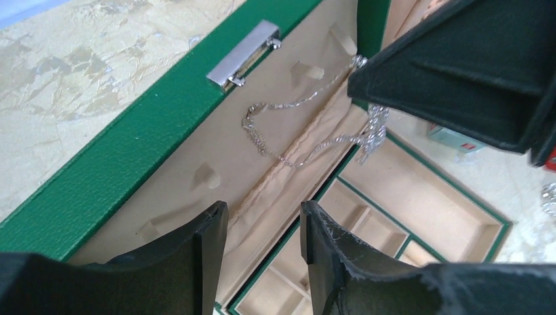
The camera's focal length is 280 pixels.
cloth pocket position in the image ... (295, 190)
